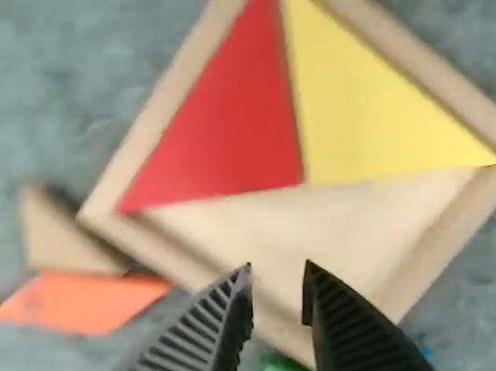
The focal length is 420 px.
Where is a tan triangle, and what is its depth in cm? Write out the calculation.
Location: (57, 244)
Edges: (35, 269), (77, 226)
Apparent span = sqrt((77 - 35)^2 + (269 - 226)^2) = 60 px
Actual span: about 2.3 cm
Distance = focal length * actual span / apparent span = 420 * 2.3 / 60 = 16.1 cm
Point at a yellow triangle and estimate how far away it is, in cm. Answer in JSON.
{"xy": [368, 125], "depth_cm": 15.0}
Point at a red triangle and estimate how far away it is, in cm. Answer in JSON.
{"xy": [229, 142], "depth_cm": 15.0}
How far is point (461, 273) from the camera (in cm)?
17.2
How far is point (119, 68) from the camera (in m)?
0.153
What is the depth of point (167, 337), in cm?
9.2
